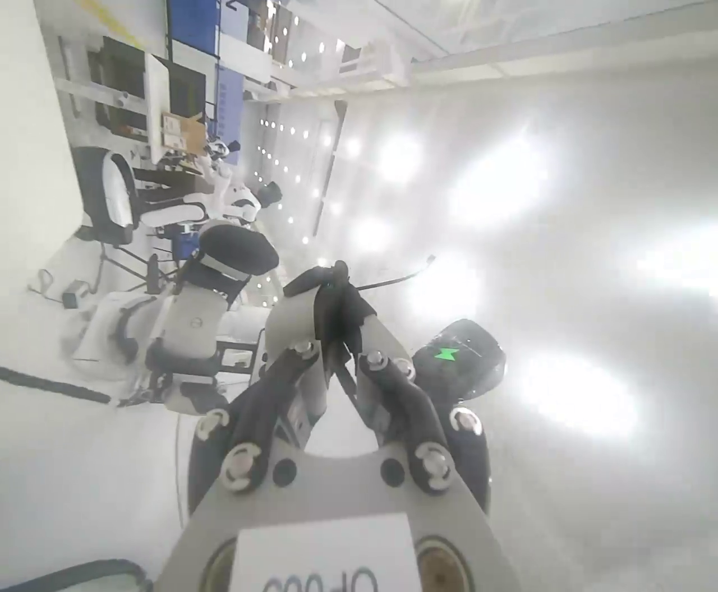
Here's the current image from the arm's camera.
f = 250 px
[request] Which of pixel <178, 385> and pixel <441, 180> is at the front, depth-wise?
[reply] Going with pixel <178, 385>.
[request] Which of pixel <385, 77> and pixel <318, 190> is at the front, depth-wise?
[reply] Going with pixel <385, 77>.
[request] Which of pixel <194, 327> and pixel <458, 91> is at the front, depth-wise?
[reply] Going with pixel <194, 327>.
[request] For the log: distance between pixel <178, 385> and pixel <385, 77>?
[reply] About 5.82 m apart.
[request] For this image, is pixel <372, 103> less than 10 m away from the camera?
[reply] Yes
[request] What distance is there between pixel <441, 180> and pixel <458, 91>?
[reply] I get 1.28 m.
